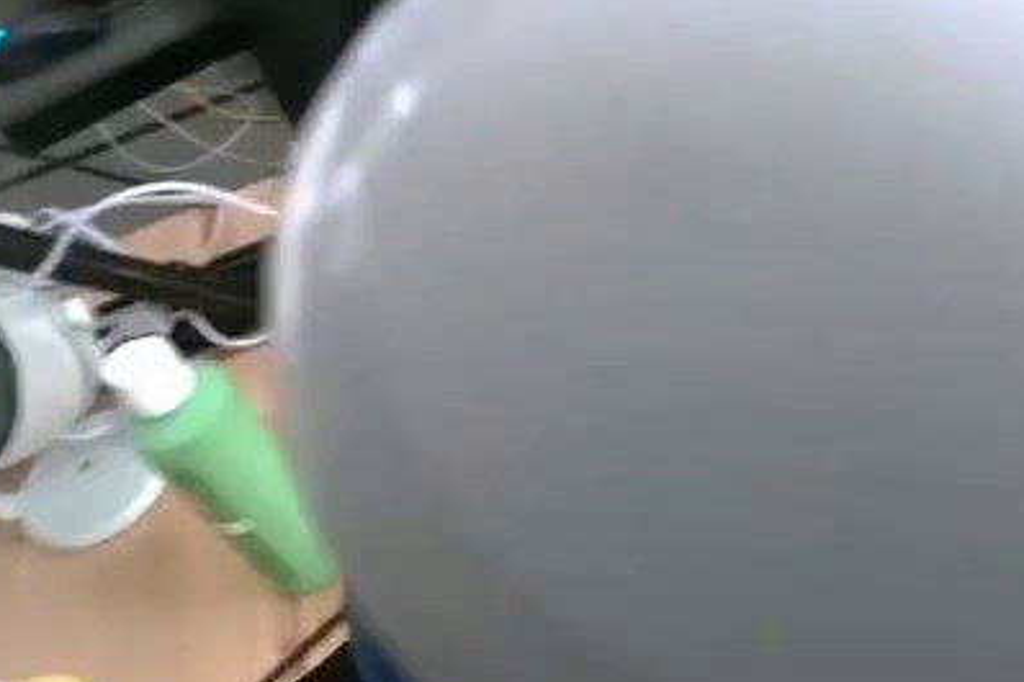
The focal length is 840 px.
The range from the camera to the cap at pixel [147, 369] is 33.7 cm.
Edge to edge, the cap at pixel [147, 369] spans 3.3 cm.
